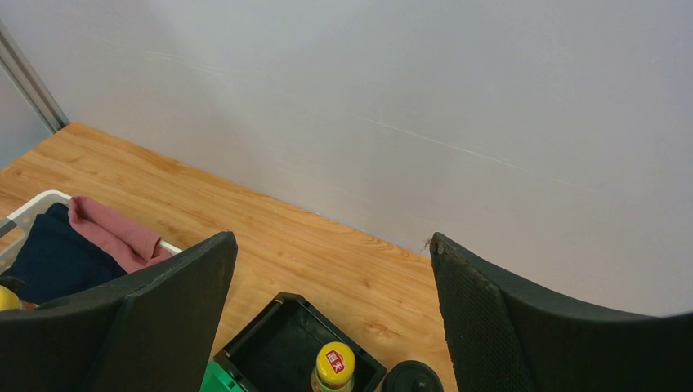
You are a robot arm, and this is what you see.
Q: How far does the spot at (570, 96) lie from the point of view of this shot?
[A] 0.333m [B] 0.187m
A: [A] 0.333m
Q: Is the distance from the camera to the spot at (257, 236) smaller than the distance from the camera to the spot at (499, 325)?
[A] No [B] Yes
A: [A] No
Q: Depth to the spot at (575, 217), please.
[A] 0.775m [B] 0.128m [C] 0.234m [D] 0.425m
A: [D] 0.425m
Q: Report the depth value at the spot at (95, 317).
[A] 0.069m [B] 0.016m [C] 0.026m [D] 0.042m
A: [A] 0.069m
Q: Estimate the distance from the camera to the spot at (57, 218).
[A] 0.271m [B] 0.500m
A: [B] 0.500m
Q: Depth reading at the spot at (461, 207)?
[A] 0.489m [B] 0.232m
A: [A] 0.489m
